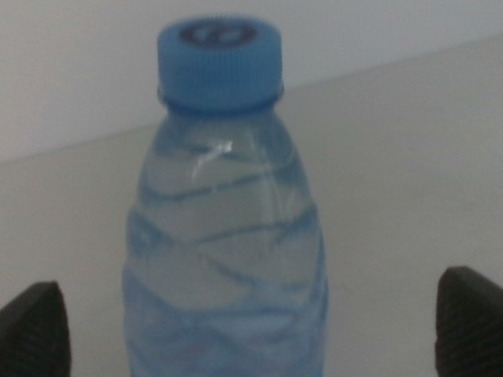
Figure out whether the bottle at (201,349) lies left or right of the hand.
1. left
2. right
1. left
Which direction along the image's vertical axis must the gripper shift to point at the bottle?
1. down
2. up
1. down
Tell me how much farther the gripper must advance to line up with the bottle.
1. 252 millimetres
2. 126 millimetres
2. 126 millimetres
